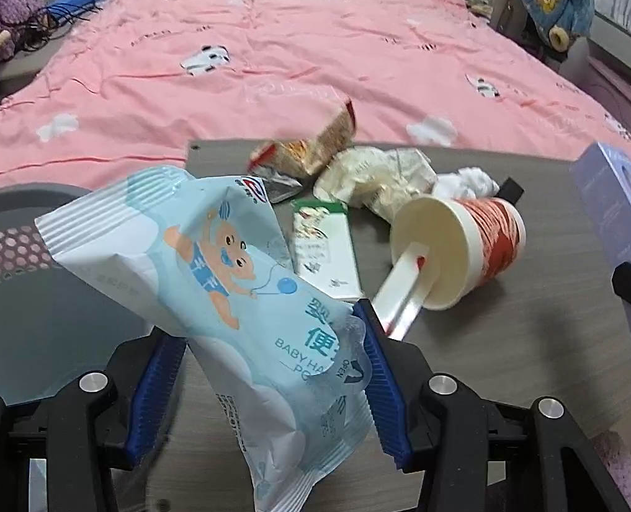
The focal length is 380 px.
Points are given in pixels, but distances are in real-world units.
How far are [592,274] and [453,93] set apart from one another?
448 mm

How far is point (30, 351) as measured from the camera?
0.26m

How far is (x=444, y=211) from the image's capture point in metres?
0.21

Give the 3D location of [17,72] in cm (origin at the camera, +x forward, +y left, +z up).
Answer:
(79.7, 90.0, 55.0)

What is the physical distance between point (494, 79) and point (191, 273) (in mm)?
870

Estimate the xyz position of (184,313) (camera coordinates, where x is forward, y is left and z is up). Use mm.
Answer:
(79, 28, -13)

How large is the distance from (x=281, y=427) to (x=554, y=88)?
960 millimetres

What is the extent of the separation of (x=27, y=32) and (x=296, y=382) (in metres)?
1.42

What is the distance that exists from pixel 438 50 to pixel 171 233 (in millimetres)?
952

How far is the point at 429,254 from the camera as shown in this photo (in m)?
0.24

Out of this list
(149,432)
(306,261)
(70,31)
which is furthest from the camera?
(70,31)

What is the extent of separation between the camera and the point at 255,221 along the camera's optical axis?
11.1cm

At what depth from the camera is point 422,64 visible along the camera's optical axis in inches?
27.38

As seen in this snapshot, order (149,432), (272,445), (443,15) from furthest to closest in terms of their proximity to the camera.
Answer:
(443,15)
(272,445)
(149,432)

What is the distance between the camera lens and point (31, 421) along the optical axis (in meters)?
0.06

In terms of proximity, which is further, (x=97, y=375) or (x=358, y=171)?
(x=358, y=171)

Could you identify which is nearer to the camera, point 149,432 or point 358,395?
point 149,432

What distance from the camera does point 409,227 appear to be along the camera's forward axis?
247 mm

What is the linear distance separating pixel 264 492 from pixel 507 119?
684mm

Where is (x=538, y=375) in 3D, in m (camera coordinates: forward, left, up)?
(0.226, -0.158, -0.086)

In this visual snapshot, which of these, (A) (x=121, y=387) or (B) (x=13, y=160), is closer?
(A) (x=121, y=387)

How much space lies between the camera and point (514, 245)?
23.6 centimetres

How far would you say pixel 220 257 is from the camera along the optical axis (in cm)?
9.4
